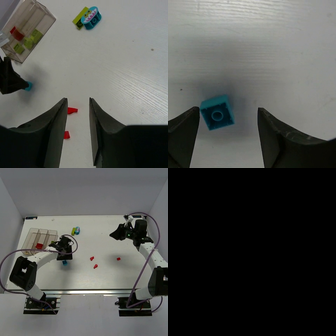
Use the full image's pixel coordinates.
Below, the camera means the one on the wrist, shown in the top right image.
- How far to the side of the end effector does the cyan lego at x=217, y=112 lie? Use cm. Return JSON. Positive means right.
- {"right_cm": -1.3}
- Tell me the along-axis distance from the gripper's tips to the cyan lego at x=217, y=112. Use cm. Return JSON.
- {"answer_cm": 1.4}
